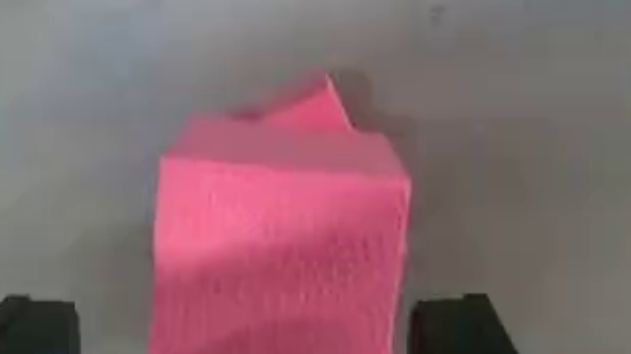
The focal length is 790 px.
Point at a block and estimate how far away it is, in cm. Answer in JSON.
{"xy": [282, 219], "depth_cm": 18.1}
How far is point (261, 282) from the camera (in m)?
0.182
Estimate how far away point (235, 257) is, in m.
0.181
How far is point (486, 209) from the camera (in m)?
0.307
